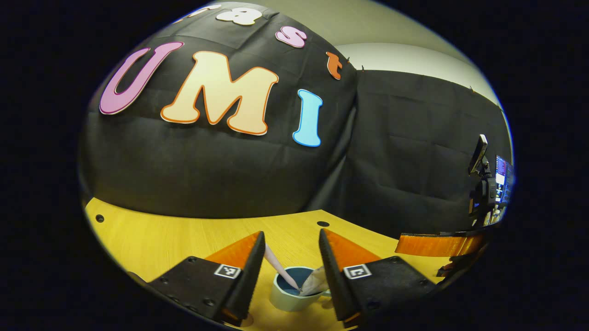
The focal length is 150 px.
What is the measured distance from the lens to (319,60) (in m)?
0.589

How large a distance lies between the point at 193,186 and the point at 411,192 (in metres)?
0.993

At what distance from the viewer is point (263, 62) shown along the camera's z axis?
1.341 feet

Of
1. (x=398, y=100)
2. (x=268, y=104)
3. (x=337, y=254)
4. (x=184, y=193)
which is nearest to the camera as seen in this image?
(x=337, y=254)

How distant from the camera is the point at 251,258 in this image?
0.080 m

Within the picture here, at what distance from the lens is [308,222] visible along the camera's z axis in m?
0.599

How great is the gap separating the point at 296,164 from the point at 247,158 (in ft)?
0.719

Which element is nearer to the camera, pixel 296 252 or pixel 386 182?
pixel 296 252

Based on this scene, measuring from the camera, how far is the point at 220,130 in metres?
0.388

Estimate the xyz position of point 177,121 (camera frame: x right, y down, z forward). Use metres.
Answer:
(-0.325, -0.149, 0.292)

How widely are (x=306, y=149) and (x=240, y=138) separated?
0.303 m

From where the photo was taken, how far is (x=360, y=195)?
0.819 metres

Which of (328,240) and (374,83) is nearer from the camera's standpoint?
(328,240)

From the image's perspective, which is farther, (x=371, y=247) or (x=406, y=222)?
(x=406, y=222)

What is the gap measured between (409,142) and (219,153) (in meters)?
0.912

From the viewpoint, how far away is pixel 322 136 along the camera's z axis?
691 millimetres

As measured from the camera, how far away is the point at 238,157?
443mm

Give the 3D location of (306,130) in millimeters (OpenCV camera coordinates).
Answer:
(53, -187, 615)

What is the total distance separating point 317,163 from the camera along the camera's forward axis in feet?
2.316

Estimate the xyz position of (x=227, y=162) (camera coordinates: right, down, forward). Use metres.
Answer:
(-0.207, -0.021, 0.422)

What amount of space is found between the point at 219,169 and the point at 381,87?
108.2 centimetres

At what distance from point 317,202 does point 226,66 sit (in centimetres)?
83.1

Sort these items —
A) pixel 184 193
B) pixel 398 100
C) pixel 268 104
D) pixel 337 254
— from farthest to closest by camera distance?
pixel 398 100 → pixel 268 104 → pixel 184 193 → pixel 337 254
